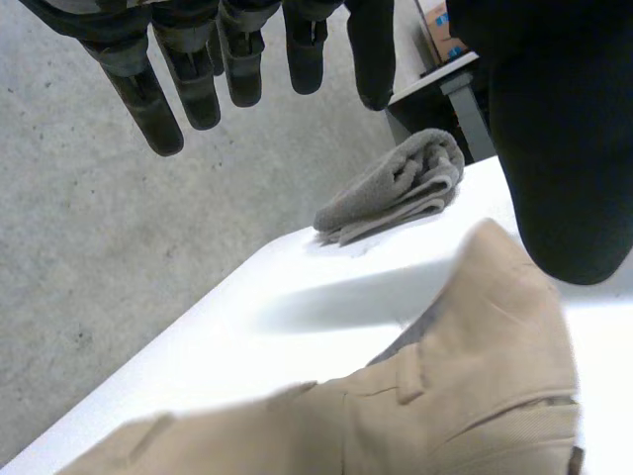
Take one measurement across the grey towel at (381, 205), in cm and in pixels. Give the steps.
Actual size ~ 23.6 cm
Edges: (330, 241), (459, 150)
Apparent size = sqrt((459 - 330)**2 + (241 - 150)**2) = 158 px
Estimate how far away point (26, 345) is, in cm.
52.9
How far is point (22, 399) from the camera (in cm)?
51.2
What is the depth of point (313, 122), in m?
1.198
